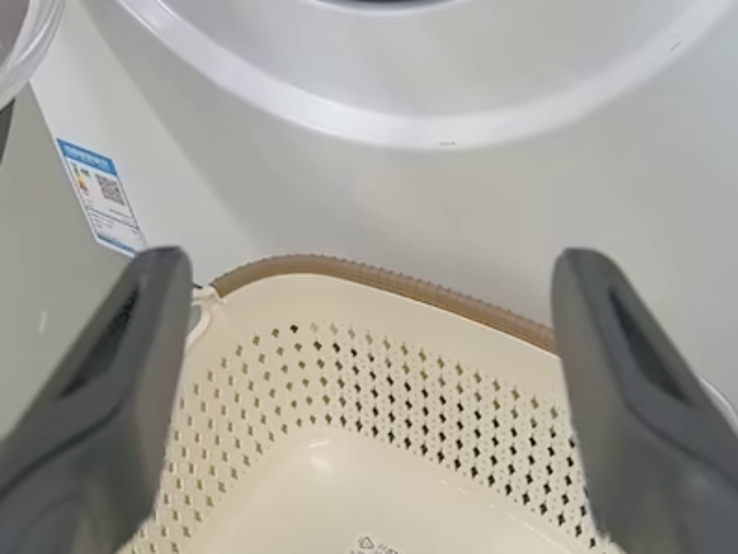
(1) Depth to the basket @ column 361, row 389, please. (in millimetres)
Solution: 600 millimeters
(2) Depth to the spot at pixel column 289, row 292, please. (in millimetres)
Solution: 566 millimeters
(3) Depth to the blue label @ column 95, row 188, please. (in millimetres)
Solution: 719 millimeters
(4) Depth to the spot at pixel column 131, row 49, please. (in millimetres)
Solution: 571 millimeters
